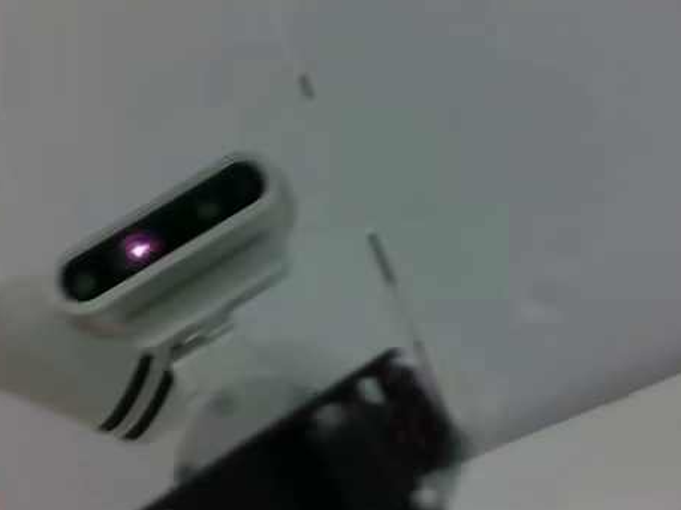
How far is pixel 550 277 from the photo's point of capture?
29.00 inches

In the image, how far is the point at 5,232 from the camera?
67.8cm

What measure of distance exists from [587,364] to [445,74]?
0.27 m

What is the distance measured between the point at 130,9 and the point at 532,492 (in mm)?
460

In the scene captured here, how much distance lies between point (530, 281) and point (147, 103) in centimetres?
33.1

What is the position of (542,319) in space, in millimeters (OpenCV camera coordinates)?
(165, 53, 743)

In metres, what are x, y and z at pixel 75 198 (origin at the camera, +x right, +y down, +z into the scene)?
(-0.197, -0.042, 0.676)

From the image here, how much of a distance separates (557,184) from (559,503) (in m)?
0.24

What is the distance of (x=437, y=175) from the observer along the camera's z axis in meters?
0.71

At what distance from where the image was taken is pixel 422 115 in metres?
0.70

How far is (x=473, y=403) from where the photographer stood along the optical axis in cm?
75.2

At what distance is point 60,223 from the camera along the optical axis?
67.9 cm

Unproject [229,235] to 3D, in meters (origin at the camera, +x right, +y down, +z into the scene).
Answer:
(-0.032, -0.006, 0.263)

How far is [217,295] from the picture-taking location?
0.28 meters

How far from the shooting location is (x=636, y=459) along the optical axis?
0.67 metres

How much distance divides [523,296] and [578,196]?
0.09m

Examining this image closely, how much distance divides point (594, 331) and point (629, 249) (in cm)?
7.3

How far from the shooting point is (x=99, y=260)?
0.842 feet
